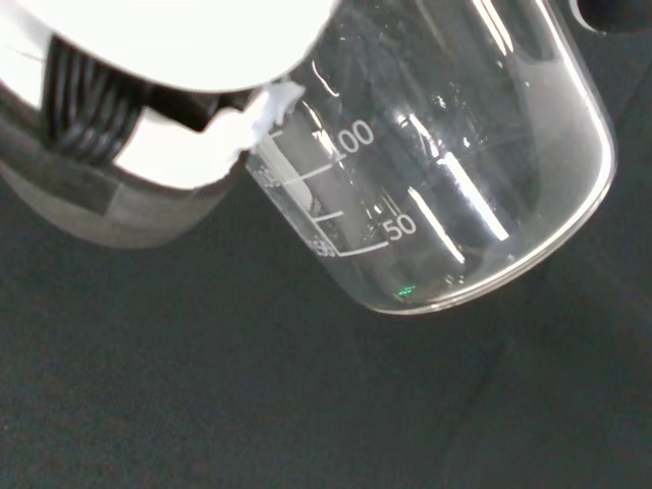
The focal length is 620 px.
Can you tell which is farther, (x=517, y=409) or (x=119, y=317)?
(x=517, y=409)

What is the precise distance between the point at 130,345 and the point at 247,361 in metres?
0.053

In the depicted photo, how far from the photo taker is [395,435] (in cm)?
32.9

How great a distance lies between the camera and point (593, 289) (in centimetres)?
38.7

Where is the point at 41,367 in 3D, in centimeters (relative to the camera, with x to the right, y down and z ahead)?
(-11.4, 4.8, 24.9)

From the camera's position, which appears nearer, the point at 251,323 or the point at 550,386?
the point at 251,323

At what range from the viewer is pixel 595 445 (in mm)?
401

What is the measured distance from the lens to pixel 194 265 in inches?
10.76

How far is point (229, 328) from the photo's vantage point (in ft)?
0.929

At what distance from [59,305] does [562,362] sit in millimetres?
285

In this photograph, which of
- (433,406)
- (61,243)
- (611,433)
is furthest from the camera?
(611,433)

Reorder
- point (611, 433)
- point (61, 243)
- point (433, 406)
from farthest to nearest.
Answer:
1. point (611, 433)
2. point (433, 406)
3. point (61, 243)

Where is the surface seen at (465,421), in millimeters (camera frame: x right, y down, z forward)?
(76, 99, 350)

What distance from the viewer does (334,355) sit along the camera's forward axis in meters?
0.309

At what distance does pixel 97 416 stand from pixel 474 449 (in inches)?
8.13

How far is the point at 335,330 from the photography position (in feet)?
1.011

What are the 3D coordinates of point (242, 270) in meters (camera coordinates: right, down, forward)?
(-0.039, 0.011, 0.284)

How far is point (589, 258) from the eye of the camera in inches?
15.10

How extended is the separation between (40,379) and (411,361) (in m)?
0.178

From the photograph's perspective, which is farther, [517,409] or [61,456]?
[517,409]

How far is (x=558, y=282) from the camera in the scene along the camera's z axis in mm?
374

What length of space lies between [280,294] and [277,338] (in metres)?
0.021

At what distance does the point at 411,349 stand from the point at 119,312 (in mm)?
150
